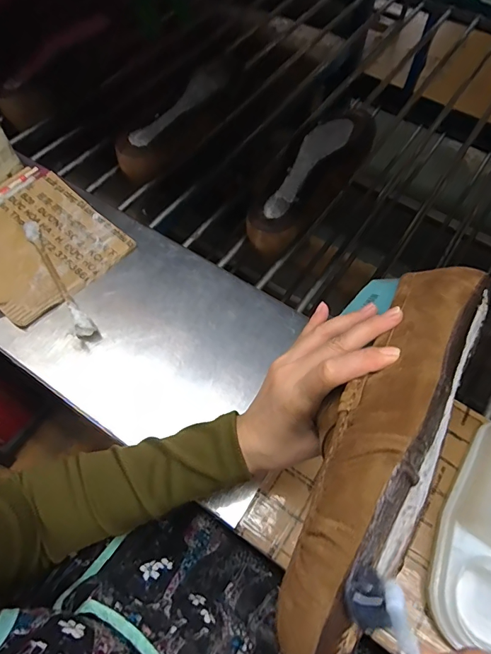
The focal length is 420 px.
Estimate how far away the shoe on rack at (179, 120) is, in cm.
68.1
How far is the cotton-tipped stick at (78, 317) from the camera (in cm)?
50.1
